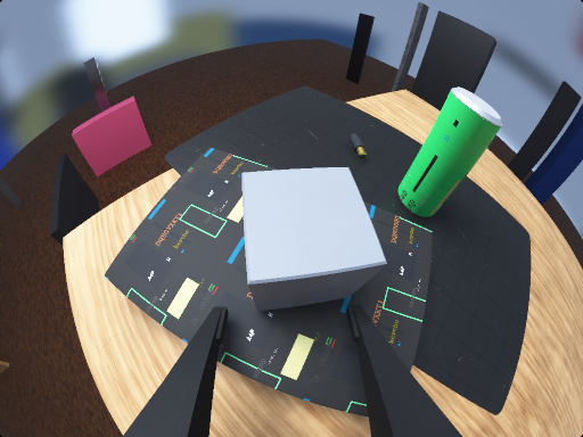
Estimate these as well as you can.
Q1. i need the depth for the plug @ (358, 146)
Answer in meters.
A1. About 0.259 meters.

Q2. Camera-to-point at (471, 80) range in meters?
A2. About 0.801 meters.

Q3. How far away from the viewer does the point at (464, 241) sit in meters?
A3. About 0.205 meters.

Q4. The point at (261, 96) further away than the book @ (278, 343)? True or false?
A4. True.

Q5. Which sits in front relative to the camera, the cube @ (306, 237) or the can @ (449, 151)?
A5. The cube.

